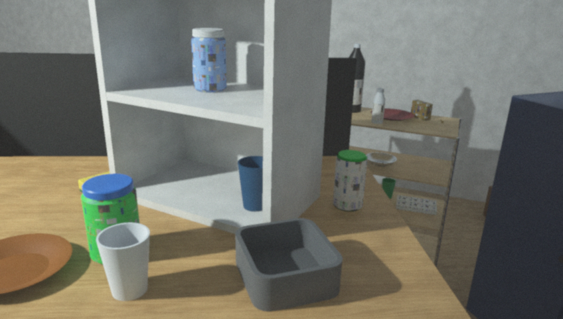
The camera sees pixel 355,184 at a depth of 921 mm.
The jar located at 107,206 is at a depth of 698 mm.
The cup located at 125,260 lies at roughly 626 mm from the camera.
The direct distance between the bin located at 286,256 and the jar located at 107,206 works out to 313 mm.
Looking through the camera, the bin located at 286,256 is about 776 mm away.
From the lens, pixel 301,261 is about 762 mm away.
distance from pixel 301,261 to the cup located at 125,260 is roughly 295 mm
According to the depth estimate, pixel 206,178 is 1055 mm from the camera.
